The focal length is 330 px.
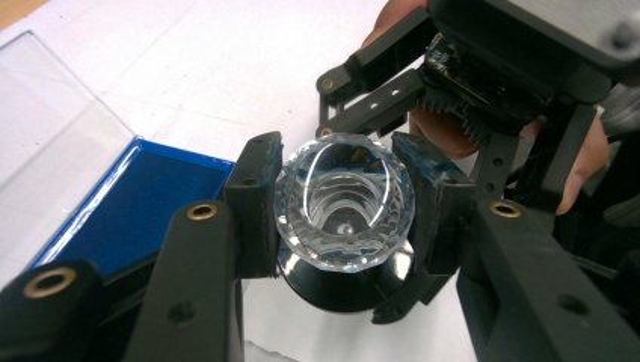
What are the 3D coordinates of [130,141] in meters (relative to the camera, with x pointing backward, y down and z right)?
(-0.259, -0.032, -0.151)

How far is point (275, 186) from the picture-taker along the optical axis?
8.8 centimetres

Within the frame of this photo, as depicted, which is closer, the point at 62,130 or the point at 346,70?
the point at 346,70

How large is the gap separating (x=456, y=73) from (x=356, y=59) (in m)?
0.041

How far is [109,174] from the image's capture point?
0.219 m

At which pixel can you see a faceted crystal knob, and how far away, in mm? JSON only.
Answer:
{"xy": [344, 204], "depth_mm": 89}

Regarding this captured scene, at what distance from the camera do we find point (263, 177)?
8.2 centimetres

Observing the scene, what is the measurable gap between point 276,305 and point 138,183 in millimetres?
123

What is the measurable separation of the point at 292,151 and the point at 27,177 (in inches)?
7.52

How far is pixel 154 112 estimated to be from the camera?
0.913 ft

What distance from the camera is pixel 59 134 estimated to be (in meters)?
0.258

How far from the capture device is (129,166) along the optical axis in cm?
22.6

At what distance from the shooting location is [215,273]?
58 millimetres

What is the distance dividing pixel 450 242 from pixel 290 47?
31.2cm

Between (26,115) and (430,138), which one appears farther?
(26,115)

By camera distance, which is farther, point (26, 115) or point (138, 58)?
point (138, 58)

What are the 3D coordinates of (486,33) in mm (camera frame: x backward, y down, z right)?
(-95, -43, 49)

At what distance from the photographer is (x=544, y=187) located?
117mm
